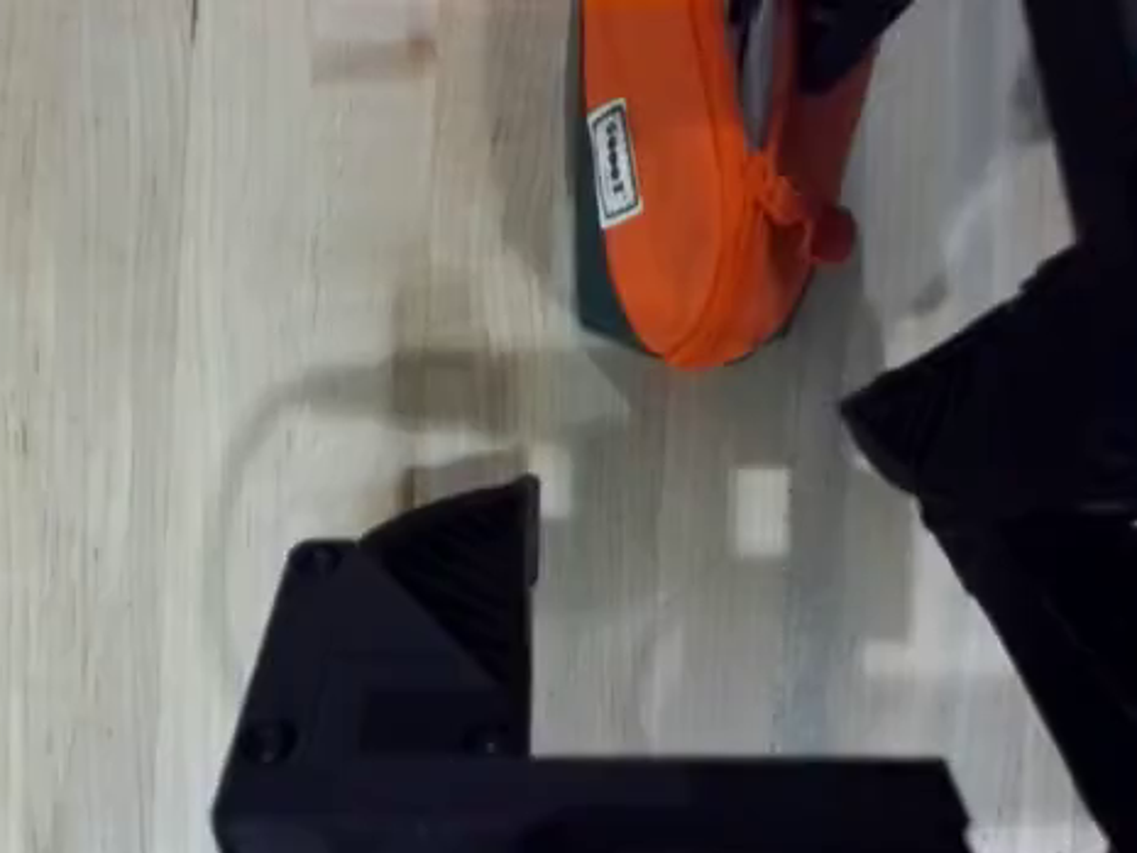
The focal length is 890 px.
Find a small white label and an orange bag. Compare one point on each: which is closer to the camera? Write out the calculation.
Small white label: pixel (610, 118), depth ≈ 28.3 cm
Orange bag: pixel (720, 218), depth ≈ 24.2 cm
Depths: 24.2 < 28.3
Answer: orange bag
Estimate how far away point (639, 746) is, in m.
0.329
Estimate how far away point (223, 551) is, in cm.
33.1
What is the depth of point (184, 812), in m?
0.331
